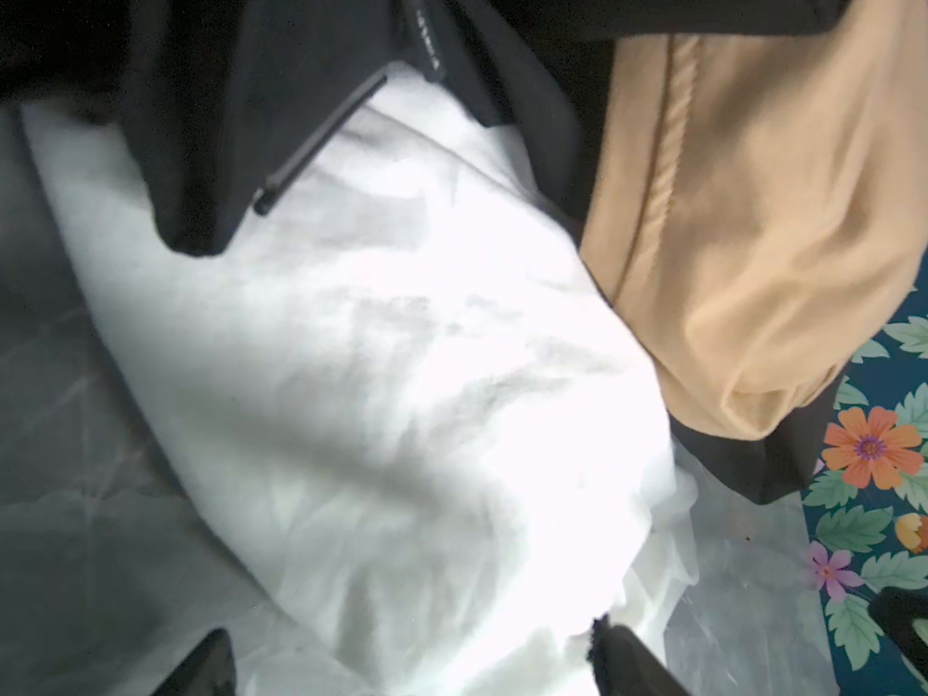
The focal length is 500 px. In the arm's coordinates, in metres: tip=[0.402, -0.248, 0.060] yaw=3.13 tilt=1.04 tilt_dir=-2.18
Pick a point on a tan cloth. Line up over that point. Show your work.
Tan cloth: pixel (762, 214)
Where the gripper would land: (332, 641)
Offset right in the image ≈ 0.061 m
Offset up in the image ≈ 0.092 m
Image right, in the arm's axes = (cos(yaw), sin(yaw)) = (cos(3.13), sin(3.13)) = (-1.000, 0.012)
Image up, in the arm's axes = (-sin(yaw), cos(yaw)) = (-0.012, -1.000)
Move = offset right * image right + offset up * image up = 0.061 * (-1.000, 0.012) + 0.092 * (-0.012, -1.000) = (-0.062, -0.091) m
Target = tip + move = (0.402, -0.248) + (-0.062, -0.091) = (0.340, -0.339) m
Length of the move = sqrt((-0.062)^2 + (-0.091)^2) = 0.110 m
Lined up to begin with (within 0.02 m)? 0.110 >= 0.02, so no
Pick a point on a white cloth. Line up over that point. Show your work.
White cloth: pixel (395, 389)
Where the gripper would land: (332, 641)
Offset right in the image ≈ -0.006 m (measured in the arm's xy plane; from this camera angle, the point appears right of the landing spot)
Offset up in the image ≈ 0.049 m
Image right, in the arm's axes = (cos(yaw), sin(yaw)) = (cos(3.13), sin(3.13)) = (-1.000, 0.012)
Image up, in the arm's axes = (-sin(yaw), cos(yaw)) = (-0.012, -1.000)
Move = offset right * image right + offset up * image up = -0.006 * (-1.000, 0.012) + 0.049 * (-0.012, -1.000) = (0.005, -0.049) m
Target = tip + move = (0.402, -0.248) + (0.005, -0.049) = (0.407, -0.297) m
Length of the move = sqrt(0.005^2 + (-0.049)^2) = 0.049 m
Lined up to begin with (within 0.02 m)? 0.049 >= 0.02, so no
